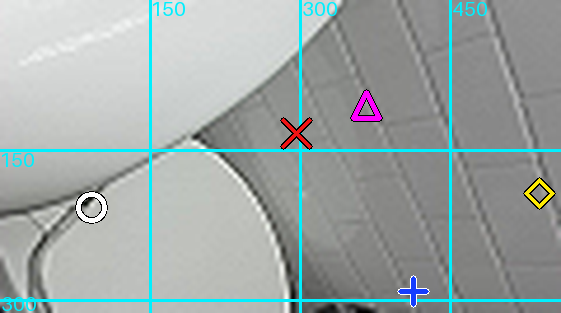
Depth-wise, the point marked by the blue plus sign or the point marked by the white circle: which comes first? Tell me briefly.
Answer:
Closer: the point marked by the white circle
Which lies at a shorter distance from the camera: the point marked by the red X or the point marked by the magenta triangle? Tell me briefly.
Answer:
The point marked by the magenta triangle, I think.
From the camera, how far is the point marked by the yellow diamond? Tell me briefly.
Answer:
Maybe 48.8 cm.
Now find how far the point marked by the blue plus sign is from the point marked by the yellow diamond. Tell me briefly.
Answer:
Straight line: 26.9 cm.
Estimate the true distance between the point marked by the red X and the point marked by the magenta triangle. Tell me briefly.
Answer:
About 12.3 cm apart.
